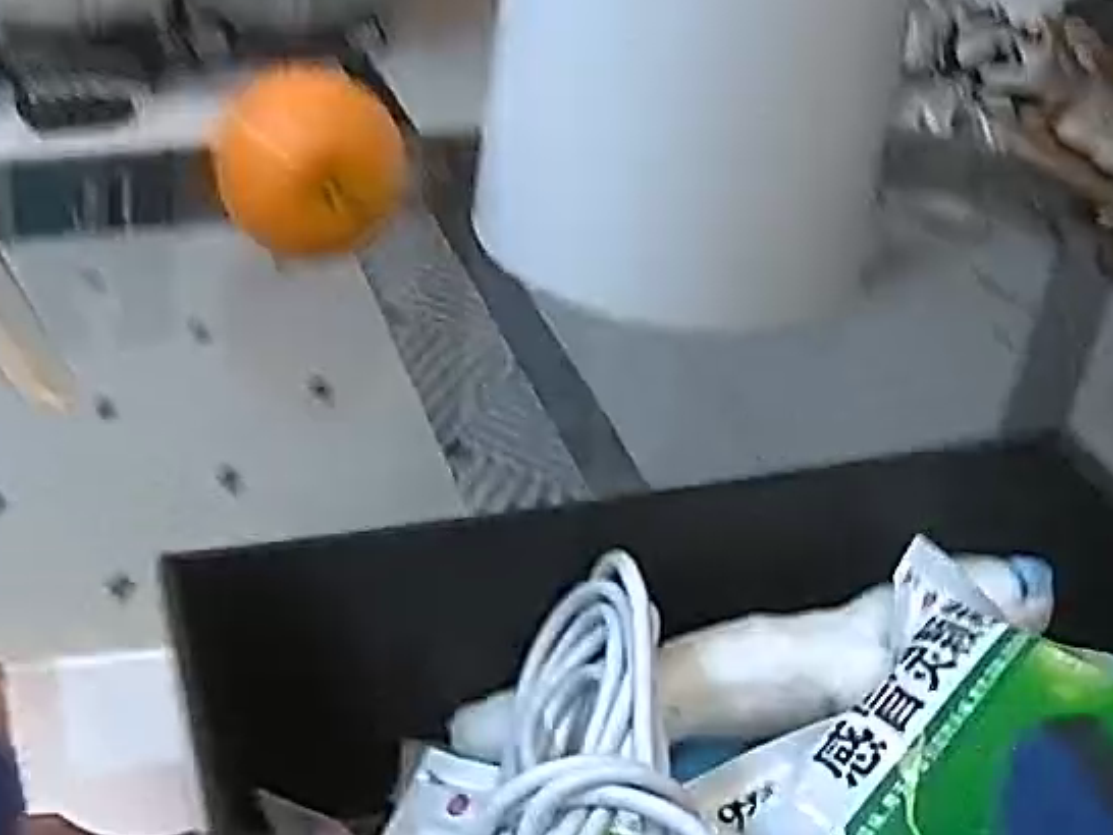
In the image, to move the white plush to the orange at [312, 161], is the direction down or up?
Answer:
up
To get the black tray at [319, 630] onto the orange at [312, 161], is the required image direction down or up?
Answer:
up
Is the orange at [312, 161] too wide for gripper fingers that max out at 3 cm?
Answer:
yes
The white plush is the target. Which way does the orange at [312, 161] have to move in the image to reach it, right or left?
Answer:
right
If the black tray at [319, 630] stays put, does the orange at [312, 161] need a nudge closer to the camera or farther from the camera to meet it?
Answer:
closer
The white plush is the target. Does the orange at [312, 161] need to go farther from the camera or closer to it to reach it? Answer with one word.
Answer:
closer
Someone wants to drag the white plush to the black tray at [319, 630]. Do they drag it right or left in the picture?
Answer:
left
